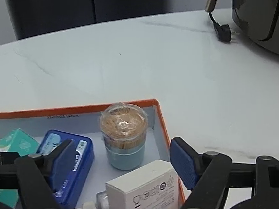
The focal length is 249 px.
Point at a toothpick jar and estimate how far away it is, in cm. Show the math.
Location: (122, 136)
Opposite edges: (102, 133), (145, 140)
Span in the image = sqrt((145 - 102)**2 + (140 - 133)**2) = 44 px
True span ~ 4.3 cm
Depth = focal length * true span / span in the image = 249 * 4.3 / 44 = 24.3 cm
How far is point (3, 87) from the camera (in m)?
0.396
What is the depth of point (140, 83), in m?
0.383
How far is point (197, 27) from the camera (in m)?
0.519
